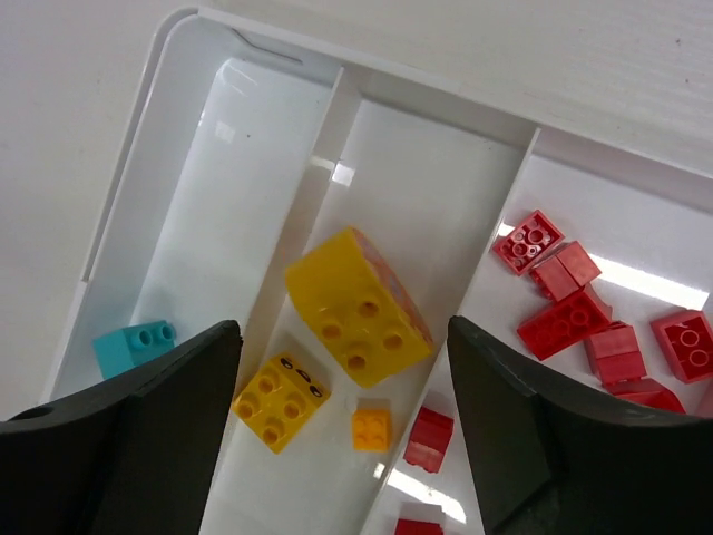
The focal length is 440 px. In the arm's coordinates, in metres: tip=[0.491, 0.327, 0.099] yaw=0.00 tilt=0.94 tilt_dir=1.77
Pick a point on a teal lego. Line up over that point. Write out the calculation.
Teal lego: at (127, 348)
Going straight down, the gripper lands at: (356, 323)
Offset right in the image ≈ -0.113 m
Offset up in the image ≈ -0.013 m
Image right, in the arm's axes = (cos(yaw), sin(yaw)) = (cos(0.00), sin(0.00)) = (1.000, 0.000)
Image up, in the arm's axes = (-sin(yaw), cos(yaw)) = (0.000, 1.000)
Move = offset right × image right + offset up × image up = -0.113 × (1.000, 0.000) + (-0.013) × (0.000, 1.000) = (-0.113, -0.013) m
Goal = tip + move = (0.491, 0.327) + (-0.113, -0.013) = (0.378, 0.314) m
Length of the move = √((-0.113)² + (-0.013)²) = 0.114 m
Lined up before moving (within 0.02 m)? 0.114 ≥ 0.02, so no
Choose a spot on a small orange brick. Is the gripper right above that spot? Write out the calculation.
Small orange brick: at (370, 424)
Going straight down, the gripper lands at: (356, 323)
Offset right in the image ≈ -0.004 m
Offset up in the image ≈ -0.048 m
Image right, in the arm's axes = (cos(yaw), sin(yaw)) = (cos(0.00), sin(0.00)) = (1.000, 0.000)
Image up, in the arm's axes = (-sin(yaw), cos(yaw)) = (0.000, 1.000)
Move = offset right × image right + offset up × image up = -0.004 × (1.000, 0.000) + (-0.048) × (0.000, 1.000) = (-0.004, -0.048) m
Goal = tip + move = (0.491, 0.327) + (-0.004, -0.048) = (0.487, 0.279) m
Length of the move = √((-0.004)² + (-0.048)²) = 0.048 m
Lined up (within 0.02 m)? 0.048 ≥ 0.02, so no
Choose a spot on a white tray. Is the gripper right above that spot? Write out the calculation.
White tray: at (269, 144)
Going straight down, the gripper lands at: (356, 323)
Offset right in the image ≈ -0.053 m
Offset up in the image ≈ 0.084 m
Image right, in the arm's axes = (cos(yaw), sin(yaw)) = (cos(0.00), sin(0.00)) = (1.000, 0.000)
Image up, in the arm's axes = (-sin(yaw), cos(yaw)) = (0.000, 1.000)
Move = offset right × image right + offset up × image up = -0.053 × (1.000, 0.000) + 0.084 × (0.000, 1.000) = (-0.053, 0.084) m
Goal = tip + move = (0.491, 0.327) + (-0.053, 0.084) = (0.438, 0.411) m
Length of the move = √((-0.053)² + 0.084²) = 0.099 m
Lined up (within 0.02 m)? 0.099 ≥ 0.02, so no
